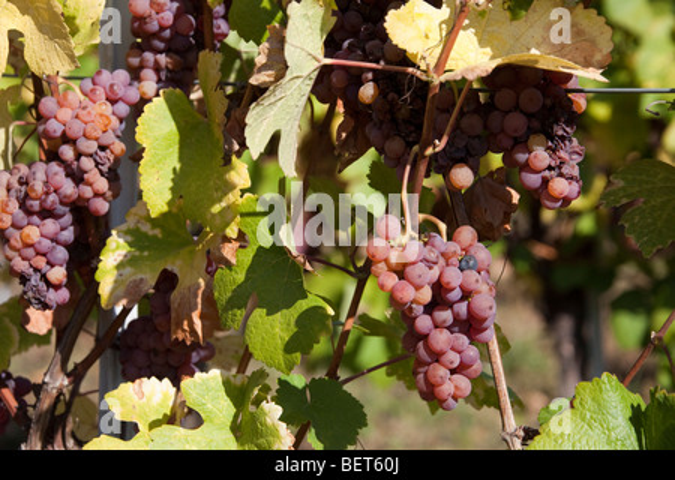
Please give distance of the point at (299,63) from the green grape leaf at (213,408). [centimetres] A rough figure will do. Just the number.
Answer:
21
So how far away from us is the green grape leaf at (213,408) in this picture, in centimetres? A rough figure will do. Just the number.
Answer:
76
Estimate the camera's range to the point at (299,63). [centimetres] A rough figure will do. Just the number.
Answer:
70
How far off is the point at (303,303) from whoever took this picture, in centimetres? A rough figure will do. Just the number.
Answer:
77
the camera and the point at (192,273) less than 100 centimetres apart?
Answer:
yes
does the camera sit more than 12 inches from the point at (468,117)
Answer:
yes
